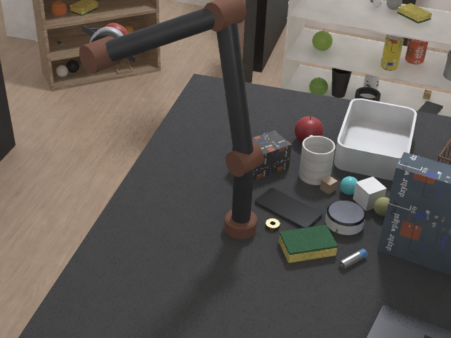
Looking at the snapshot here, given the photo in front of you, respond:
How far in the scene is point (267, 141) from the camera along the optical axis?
1661mm

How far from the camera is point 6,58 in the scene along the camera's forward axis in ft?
11.916

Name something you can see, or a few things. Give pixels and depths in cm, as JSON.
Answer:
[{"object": "ball", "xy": [348, 185], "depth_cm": 159.2}, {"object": "sponge", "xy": [307, 243], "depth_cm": 143.7}]

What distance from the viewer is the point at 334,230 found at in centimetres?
150.4

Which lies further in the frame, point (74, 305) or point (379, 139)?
point (379, 139)

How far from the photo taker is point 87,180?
2.821 metres

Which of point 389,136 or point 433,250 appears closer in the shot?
point 433,250

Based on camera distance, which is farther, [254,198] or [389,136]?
[389,136]

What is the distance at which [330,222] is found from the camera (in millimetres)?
1503

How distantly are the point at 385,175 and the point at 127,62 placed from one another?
2.196m

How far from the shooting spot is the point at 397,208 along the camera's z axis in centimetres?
138.8

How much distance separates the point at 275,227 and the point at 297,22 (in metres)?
1.400

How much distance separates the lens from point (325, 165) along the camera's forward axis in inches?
63.56

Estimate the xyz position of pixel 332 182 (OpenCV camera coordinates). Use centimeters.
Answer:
(25.0, 3.0, 161.2)

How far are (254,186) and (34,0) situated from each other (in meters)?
2.043

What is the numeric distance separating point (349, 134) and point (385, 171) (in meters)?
0.196

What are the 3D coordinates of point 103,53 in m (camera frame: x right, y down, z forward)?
(-0.220, -0.209, 1.249)

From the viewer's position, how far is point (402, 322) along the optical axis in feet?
4.257
